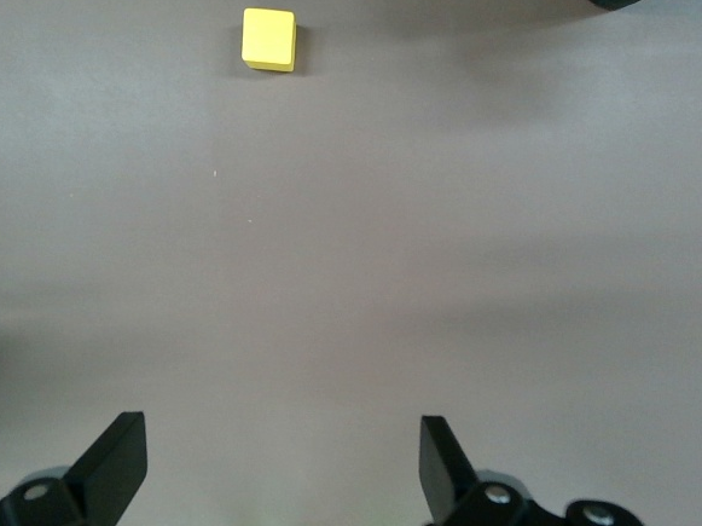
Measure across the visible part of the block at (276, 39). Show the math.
Real span ≈ 5.2 cm
Edge pixels: (242, 38), (295, 41)
Apparent span = sqrt((295 - 242)^2 + (41 - 38)^2) = 53 px
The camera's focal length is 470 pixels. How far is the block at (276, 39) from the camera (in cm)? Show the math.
Distance = focal length * real span / apparent span = 470 * 5.2 / 53 = 46.1 cm
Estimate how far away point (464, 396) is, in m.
0.60
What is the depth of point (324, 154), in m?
0.53
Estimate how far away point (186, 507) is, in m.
0.65
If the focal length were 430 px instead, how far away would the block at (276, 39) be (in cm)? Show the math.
Distance = focal length * real span / apparent span = 430 * 5.2 / 53 = 42.2 cm
